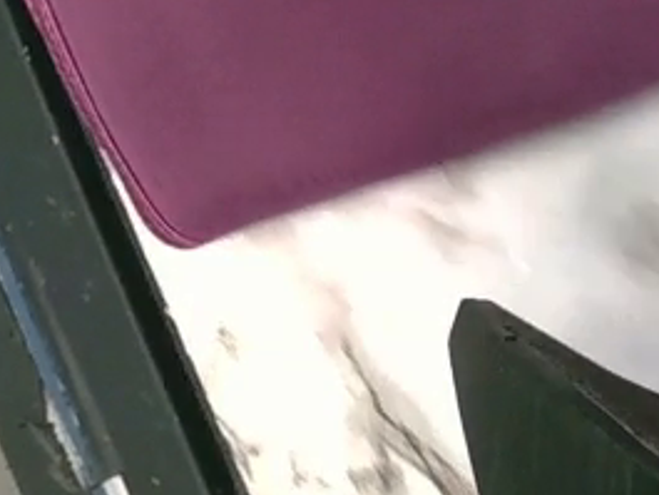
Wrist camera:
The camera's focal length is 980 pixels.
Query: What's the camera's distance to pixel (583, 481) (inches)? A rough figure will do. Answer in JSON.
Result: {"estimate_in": 4}
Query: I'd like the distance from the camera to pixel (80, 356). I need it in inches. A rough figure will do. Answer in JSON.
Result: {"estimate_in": 12}
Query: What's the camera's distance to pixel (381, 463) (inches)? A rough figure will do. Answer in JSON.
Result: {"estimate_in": 9}
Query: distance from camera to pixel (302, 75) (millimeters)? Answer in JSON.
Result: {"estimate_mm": 171}
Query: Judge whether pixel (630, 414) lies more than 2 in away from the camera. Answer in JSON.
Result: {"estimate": true}
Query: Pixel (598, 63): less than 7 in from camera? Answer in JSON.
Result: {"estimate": true}
